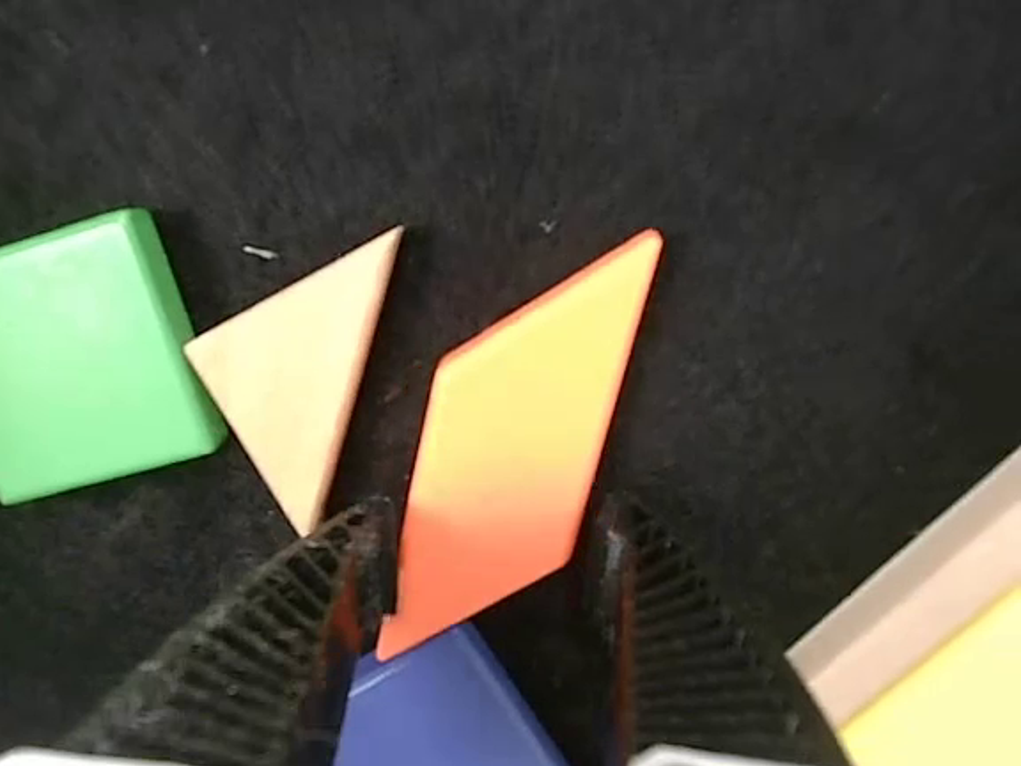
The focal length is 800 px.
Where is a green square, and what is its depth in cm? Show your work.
Pixel: (57, 328)
Edges: (25, 240), (105, 479)
Apparent span = sqrt((105 - 25)**2 + (479 - 240)**2) = 252 px
True span ~ 3.5 cm
Depth = focal length * true span / apparent span = 800 * 3.5 / 252 = 11.1 cm
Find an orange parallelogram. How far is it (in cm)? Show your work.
Pixel: (522, 398)
Edges: (426, 418), (596, 468)
Apparent span = sqrt((596 - 426)**2 + (468 - 418)**2) = 177 px
True span ~ 2.7 cm
Depth = focal length * true span / apparent span = 800 * 2.7 / 177 = 12.2 cm
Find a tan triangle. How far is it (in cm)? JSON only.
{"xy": [279, 364], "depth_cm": 11.5}
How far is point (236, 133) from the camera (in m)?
0.111
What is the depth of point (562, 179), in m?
0.113
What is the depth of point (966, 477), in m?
0.125
